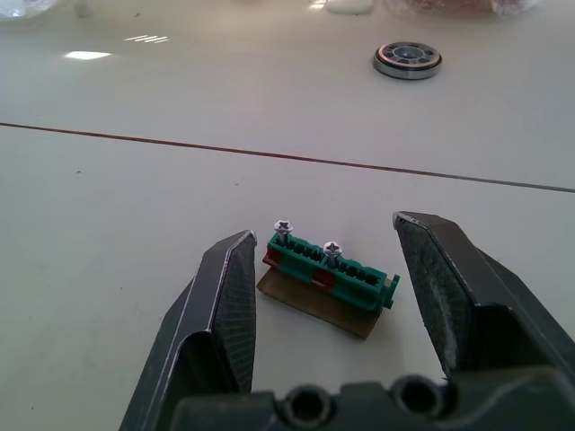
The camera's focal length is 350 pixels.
lens-to-spot at pixel 477,266 distance - 6.8 centimetres.
lens-to-spot at pixel 251,329 distance - 8.7 centimetres.
lens-to-spot at pixel 347,290 distance - 12.0 centimetres.
lens-to-spot at pixel 336,325 distance - 12.0 centimetres.
lens-to-spot at pixel 325,250 distance - 12.1 centimetres.
lens-to-spot at pixel 309,390 distance - 6.1 centimetres.
camera range to the spot at pixel 401,64 - 23.6 centimetres.
the spot at pixel 401,64 to the spot at pixel 309,390 straight line - 23.1 centimetres.
